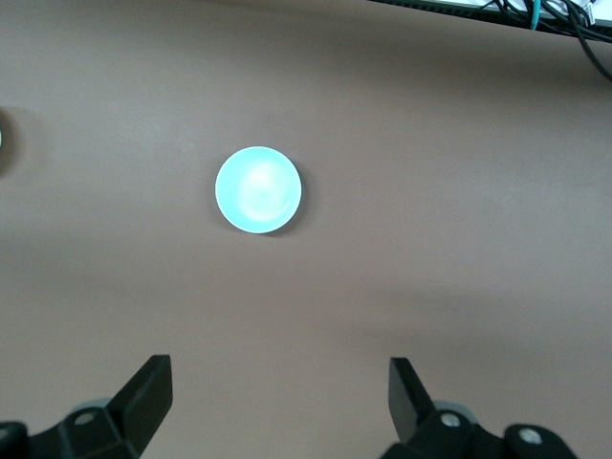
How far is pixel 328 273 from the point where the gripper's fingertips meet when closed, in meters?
0.407

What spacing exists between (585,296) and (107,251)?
0.743 m

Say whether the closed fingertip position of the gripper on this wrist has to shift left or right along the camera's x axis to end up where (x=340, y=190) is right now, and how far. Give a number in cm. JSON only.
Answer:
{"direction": "right", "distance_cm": 6.0}

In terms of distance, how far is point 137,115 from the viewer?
55.7 centimetres

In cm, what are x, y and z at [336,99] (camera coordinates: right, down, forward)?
(4.1, -19.5, 55.0)

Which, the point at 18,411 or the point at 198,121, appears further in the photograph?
the point at 18,411

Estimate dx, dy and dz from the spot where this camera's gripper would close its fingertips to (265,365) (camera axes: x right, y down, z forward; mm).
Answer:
(-57, 152, 417)

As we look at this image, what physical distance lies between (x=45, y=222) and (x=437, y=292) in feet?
2.024

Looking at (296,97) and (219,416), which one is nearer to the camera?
(296,97)

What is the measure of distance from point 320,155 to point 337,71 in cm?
12.6

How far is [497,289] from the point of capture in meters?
0.566

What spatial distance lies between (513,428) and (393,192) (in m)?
0.477

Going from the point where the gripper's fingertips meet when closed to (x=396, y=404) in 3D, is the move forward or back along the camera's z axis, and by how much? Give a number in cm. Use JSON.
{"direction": "back", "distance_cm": 2.8}

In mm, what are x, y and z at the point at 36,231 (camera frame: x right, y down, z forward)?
(-423, 1, 571)

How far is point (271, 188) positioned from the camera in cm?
54.9

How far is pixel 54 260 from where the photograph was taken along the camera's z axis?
574 mm

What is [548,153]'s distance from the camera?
550 mm

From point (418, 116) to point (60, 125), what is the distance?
542 mm

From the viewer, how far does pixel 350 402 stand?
58.2 centimetres

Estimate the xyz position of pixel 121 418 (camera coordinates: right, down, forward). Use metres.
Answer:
(-0.057, 0.058, 0.112)

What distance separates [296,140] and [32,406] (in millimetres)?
601

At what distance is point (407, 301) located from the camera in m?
0.570

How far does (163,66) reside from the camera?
0.551m

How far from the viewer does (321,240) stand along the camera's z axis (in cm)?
56.6
